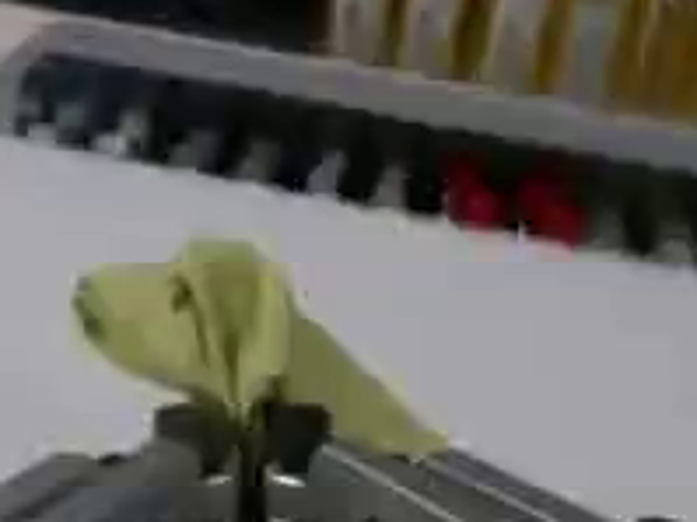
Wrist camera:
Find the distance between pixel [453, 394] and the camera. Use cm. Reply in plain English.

From the viewpoint of this photo, pixel [453, 394] is 46.9 centimetres away.

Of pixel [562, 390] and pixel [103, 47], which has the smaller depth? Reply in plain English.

Between pixel [562, 390] and pixel [103, 47], the one that comes first in depth is pixel [562, 390].

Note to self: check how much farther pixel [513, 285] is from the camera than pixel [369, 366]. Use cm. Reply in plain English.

Measured from the camera, pixel [513, 285] sits behind pixel [369, 366] by 9.5 centimetres.

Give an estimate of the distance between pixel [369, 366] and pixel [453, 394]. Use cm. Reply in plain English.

Pixel [369, 366] and pixel [453, 394] sit about 3.4 centimetres from each other.

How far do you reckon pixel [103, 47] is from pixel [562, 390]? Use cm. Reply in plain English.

As the crow flies, pixel [103, 47] to pixel [562, 390] is 74.9 centimetres.

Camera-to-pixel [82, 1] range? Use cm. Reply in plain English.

Looking through the camera, pixel [82, 1] is about 112.1 centimetres away.

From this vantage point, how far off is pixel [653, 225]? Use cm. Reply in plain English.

In camera coordinates, pixel [653, 225] has a depth of 128.9 centimetres.

